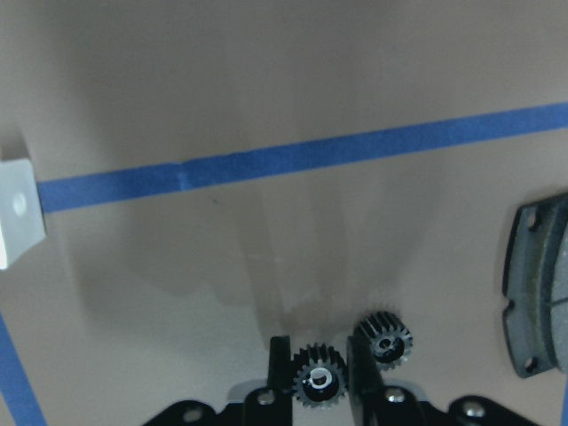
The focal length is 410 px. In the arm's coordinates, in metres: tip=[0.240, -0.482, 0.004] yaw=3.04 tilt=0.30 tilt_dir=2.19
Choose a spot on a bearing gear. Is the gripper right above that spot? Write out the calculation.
Bearing gear: pixel (320, 368)
Where the gripper would land: (318, 361)
Gap right in the image ≈ -0.003 m
Gap up in the image ≈ 0.006 m
Image right, in the arm's axes = (cos(yaw), sin(yaw)) = (cos(3.04), sin(3.04)) = (-0.995, 0.101)
Image up, in the arm's axes = (-sin(yaw), cos(yaw)) = (-0.101, -0.995)
Move = gap right · image right + gap up · image up = -0.003 · (-0.995, 0.101) + 0.006 · (-0.101, -0.995) = (0.002, -0.006) m
New position = tip + move = (0.240, -0.482) + (0.002, -0.006) = (0.242, -0.488) m
Distance to move = √(0.002² + (-0.006)²) = 0.006 m
Lined up (within 0.02 m)? 0.006 < 0.02, so yes
